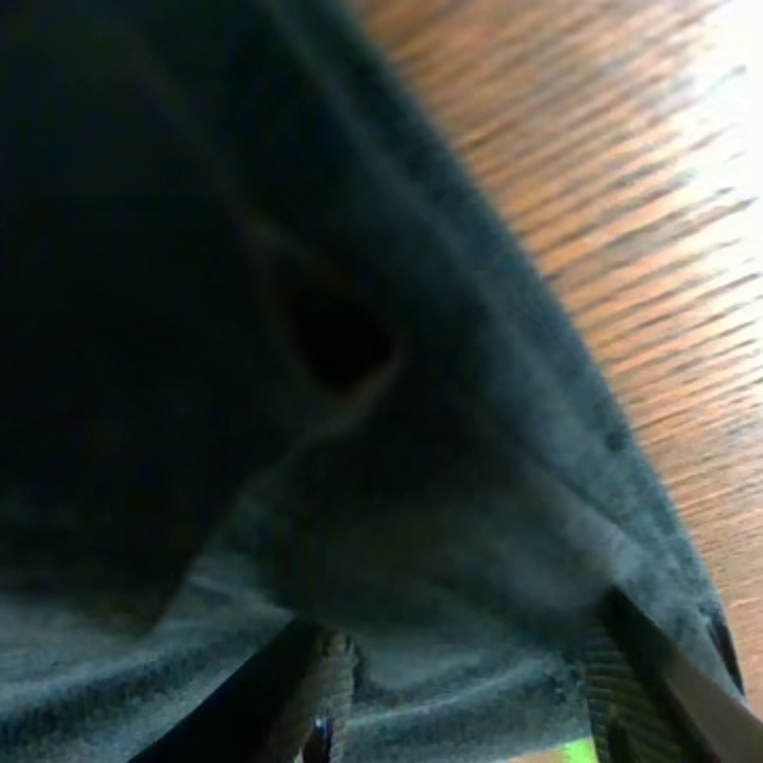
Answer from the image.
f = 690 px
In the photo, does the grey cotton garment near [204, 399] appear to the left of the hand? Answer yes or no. yes
